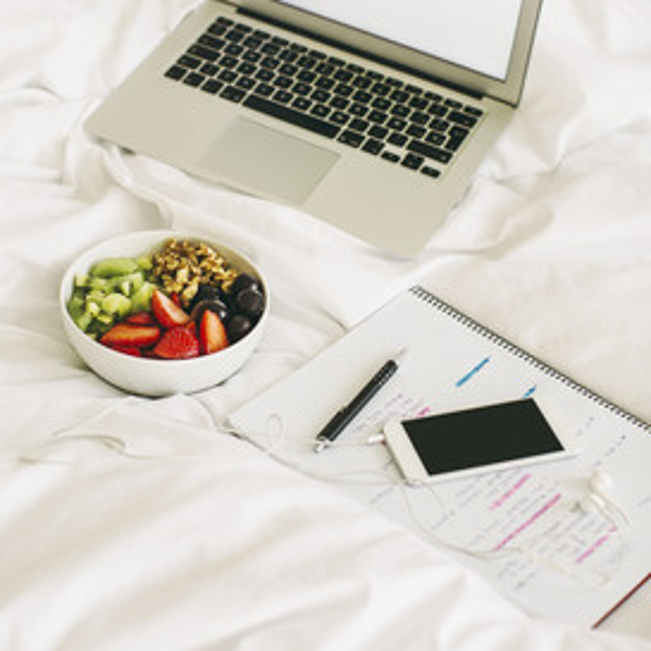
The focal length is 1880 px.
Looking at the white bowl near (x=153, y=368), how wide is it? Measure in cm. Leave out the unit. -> 14
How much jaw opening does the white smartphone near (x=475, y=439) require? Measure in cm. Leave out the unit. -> 5
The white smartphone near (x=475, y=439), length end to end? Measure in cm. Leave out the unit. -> 12
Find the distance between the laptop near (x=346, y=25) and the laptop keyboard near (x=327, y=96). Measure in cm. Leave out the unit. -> 7
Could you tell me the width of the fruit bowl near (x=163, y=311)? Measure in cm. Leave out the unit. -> 15
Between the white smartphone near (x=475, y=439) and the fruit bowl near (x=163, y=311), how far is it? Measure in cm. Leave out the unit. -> 25
